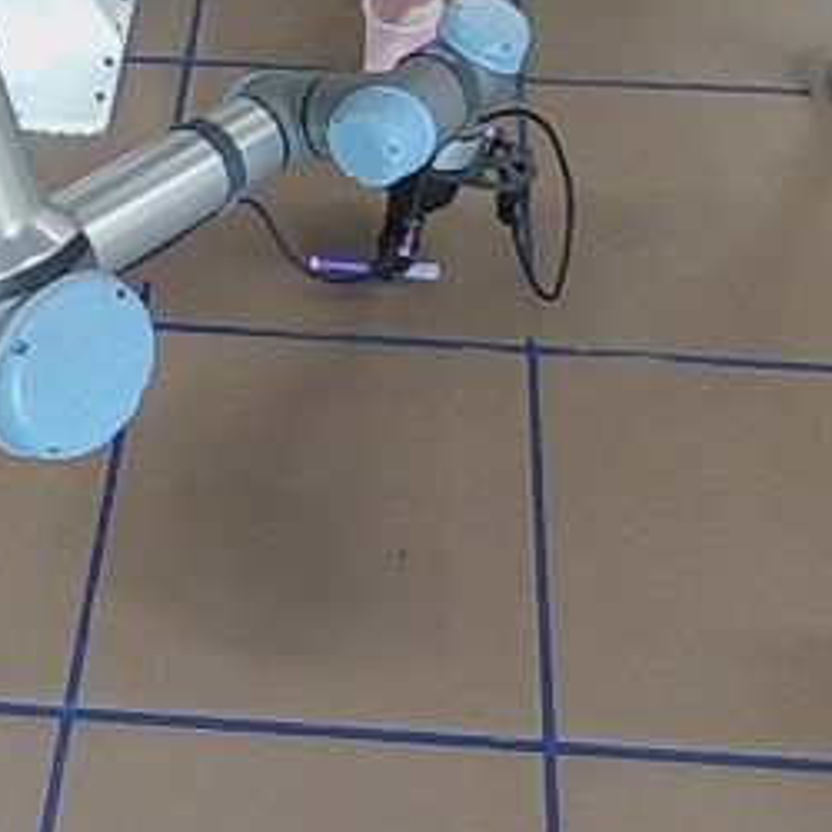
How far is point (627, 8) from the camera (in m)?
1.550
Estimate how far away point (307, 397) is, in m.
1.203
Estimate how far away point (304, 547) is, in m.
1.112
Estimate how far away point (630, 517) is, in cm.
113.3
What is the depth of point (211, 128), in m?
1.008
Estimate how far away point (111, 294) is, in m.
0.732
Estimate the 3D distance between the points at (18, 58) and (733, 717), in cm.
103.3
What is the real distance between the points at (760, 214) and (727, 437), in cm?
30.0
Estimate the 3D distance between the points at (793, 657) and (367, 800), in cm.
38.9
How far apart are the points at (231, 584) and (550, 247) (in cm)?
51.3
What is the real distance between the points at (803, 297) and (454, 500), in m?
0.447
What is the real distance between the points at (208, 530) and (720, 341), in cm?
55.3
